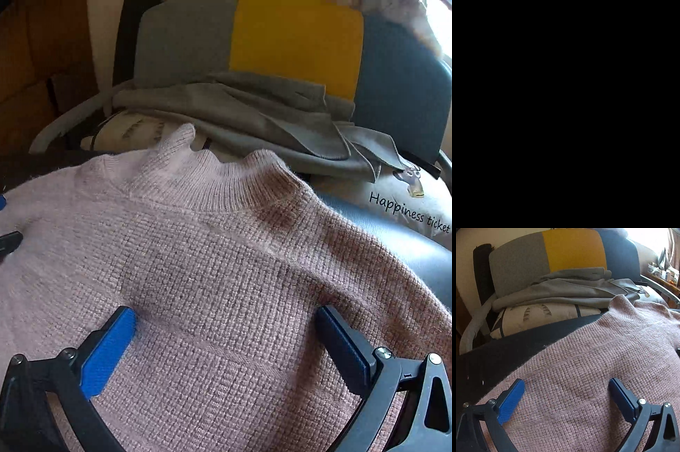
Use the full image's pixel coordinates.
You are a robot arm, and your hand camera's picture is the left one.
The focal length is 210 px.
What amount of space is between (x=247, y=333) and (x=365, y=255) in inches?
3.45

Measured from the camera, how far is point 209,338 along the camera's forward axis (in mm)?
98

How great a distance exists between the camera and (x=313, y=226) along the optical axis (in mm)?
136

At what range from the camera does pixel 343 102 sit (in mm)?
499

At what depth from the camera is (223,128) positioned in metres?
0.446

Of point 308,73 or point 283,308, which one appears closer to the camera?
point 283,308

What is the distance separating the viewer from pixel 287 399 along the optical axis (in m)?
0.076

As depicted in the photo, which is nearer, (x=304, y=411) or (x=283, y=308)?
(x=304, y=411)

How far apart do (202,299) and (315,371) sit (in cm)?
7.3

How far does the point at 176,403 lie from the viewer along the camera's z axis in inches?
2.94

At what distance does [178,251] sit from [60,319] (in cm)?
9.2

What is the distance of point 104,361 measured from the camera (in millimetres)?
66

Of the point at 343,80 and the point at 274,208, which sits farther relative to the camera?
the point at 343,80

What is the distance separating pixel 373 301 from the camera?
99 millimetres

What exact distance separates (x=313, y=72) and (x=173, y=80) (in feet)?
1.459

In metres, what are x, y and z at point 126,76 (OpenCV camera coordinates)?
(-0.381, -0.593, 0.623)

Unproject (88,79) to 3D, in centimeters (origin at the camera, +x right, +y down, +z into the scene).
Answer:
(-73.2, -81.2, 77.1)
